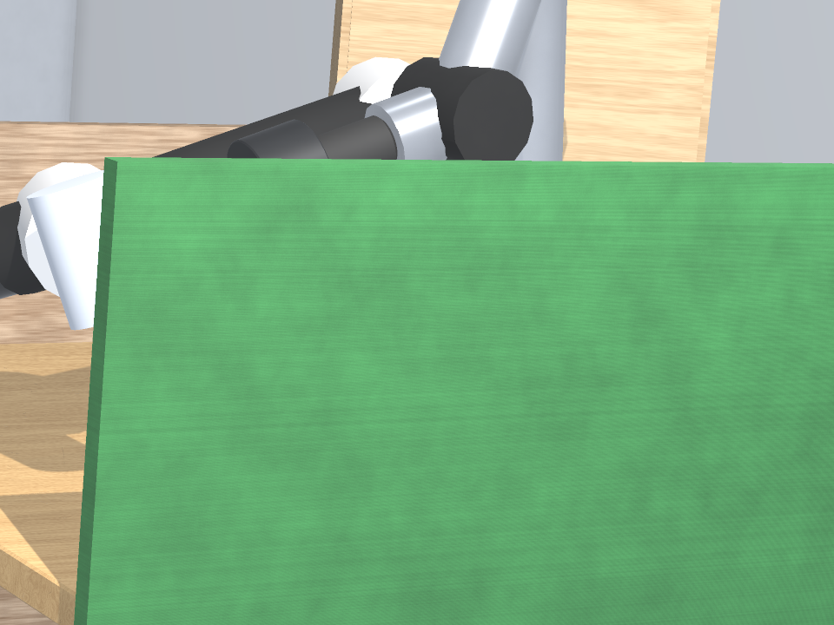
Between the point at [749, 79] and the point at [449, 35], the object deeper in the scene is the point at [749, 79].
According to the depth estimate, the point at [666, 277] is 2.3 meters from the camera.
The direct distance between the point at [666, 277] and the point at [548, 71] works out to 0.3 meters.
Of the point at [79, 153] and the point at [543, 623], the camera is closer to the point at [543, 623].
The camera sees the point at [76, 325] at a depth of 2.4 meters.
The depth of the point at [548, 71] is 2.6 meters.
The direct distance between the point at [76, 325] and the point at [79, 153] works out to 1.1 meters.
